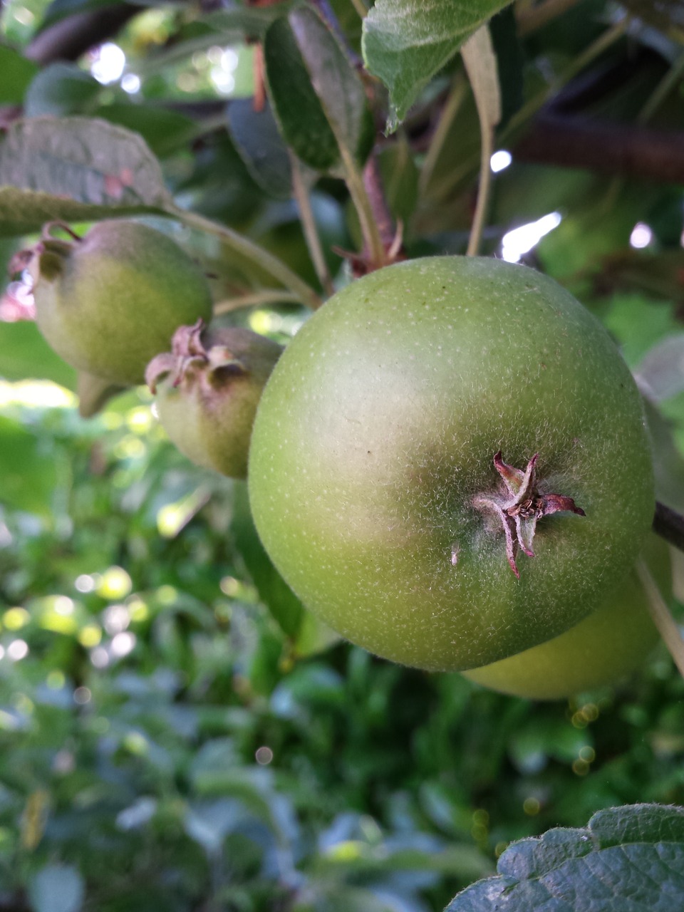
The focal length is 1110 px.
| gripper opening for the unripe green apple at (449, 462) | 2.0 inches |
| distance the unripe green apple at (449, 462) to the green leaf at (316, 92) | 2.8 inches |
